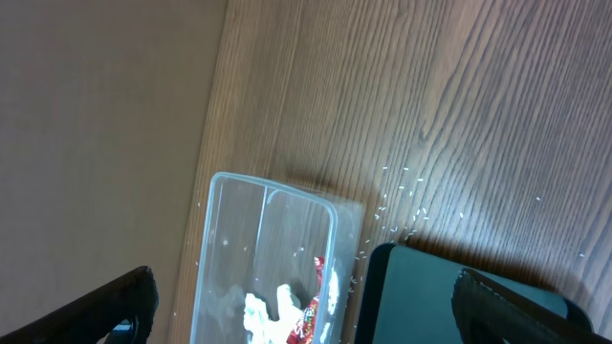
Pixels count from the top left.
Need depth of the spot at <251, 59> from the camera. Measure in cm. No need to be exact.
approximately 49 centimetres
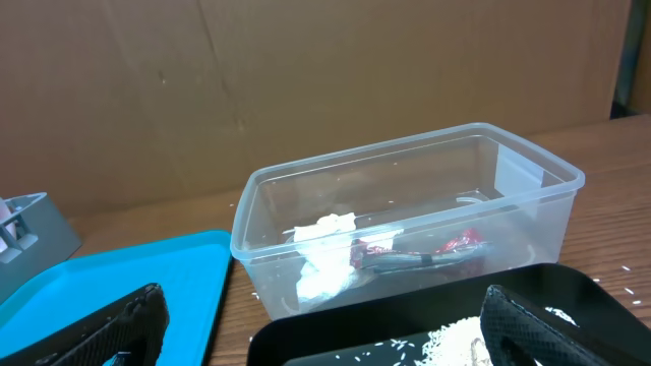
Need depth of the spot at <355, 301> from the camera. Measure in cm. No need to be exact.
approximately 31 centimetres
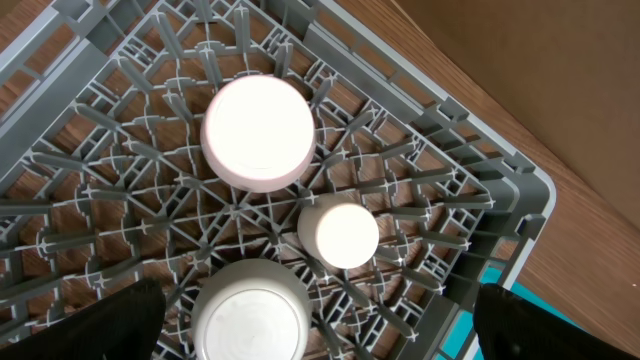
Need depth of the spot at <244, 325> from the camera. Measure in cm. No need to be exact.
approximately 28 centimetres
